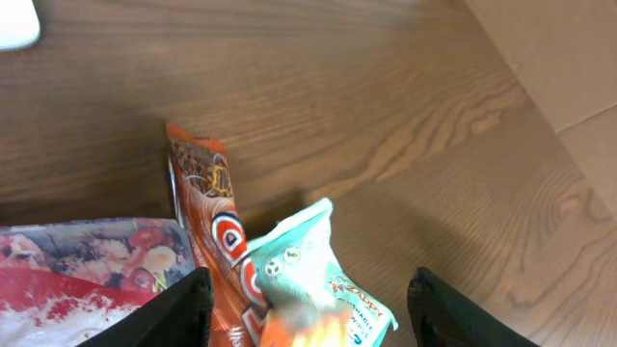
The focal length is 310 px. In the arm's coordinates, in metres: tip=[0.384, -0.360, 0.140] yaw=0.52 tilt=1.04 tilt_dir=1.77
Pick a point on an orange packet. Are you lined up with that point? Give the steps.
Orange packet: at (206, 215)
Spot straight below the gripper: (217, 311)
Offset right in the image ≈ -0.015 m
Offset up in the image ≈ 0.056 m
Image right, in the arm's axes = (cos(yaw), sin(yaw)) = (cos(0.52), sin(0.52)) = (0.868, 0.497)
Image up, in the arm's axes = (-sin(yaw), cos(yaw)) = (-0.497, 0.868)
Move = offset right * image right + offset up * image up = -0.015 * (0.868, 0.497) + 0.056 * (-0.497, 0.868) = (-0.041, 0.041) m
Target = tip + move = (0.384, -0.360) + (-0.041, 0.041) = (0.343, -0.319) m
Distance to move = sqrt((-0.041)^2 + 0.041^2) = 0.058 m
Lined up (within 0.02 m)? 0.058 >= 0.02, so no
